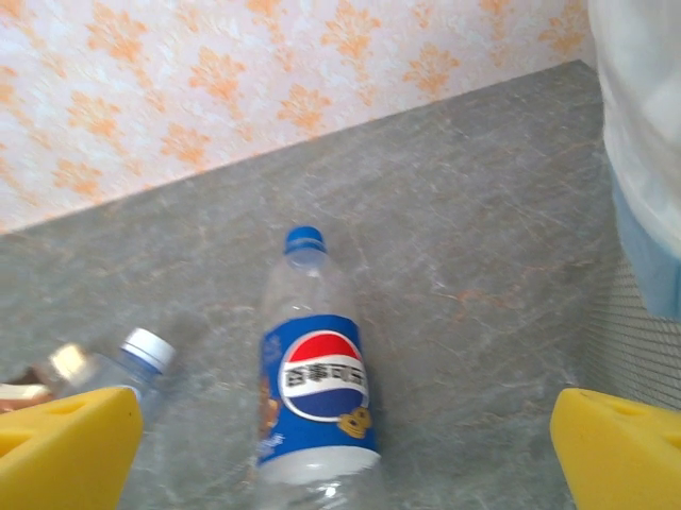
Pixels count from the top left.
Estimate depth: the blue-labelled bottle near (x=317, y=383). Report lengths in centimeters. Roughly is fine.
The blue-labelled bottle near (x=317, y=383) sits 22 centimeters from the camera.
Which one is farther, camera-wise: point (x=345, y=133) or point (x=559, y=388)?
Between point (x=559, y=388) and point (x=345, y=133), the one that lies farther from the camera is point (x=345, y=133).
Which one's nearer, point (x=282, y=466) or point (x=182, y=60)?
In this photo, of point (x=282, y=466) and point (x=182, y=60), the one closer to the camera is point (x=282, y=466).
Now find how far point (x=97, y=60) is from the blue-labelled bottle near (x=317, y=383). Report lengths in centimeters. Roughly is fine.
The segment joining the blue-labelled bottle near (x=317, y=383) and point (x=97, y=60) has a length of 39 centimeters.
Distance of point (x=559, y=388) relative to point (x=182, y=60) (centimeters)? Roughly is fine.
The Euclidean distance from point (x=182, y=60) to point (x=559, y=388) measures 43 centimeters.
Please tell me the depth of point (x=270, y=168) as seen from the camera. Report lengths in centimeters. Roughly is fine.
In camera coordinates, point (x=270, y=168) has a depth of 46 centimeters.
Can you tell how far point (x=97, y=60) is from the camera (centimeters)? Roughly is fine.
Relative to the camera, point (x=97, y=60) sits at a depth of 40 centimeters.
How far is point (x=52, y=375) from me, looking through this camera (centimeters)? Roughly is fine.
The camera's distance to point (x=52, y=375) comes out to 30 centimeters.
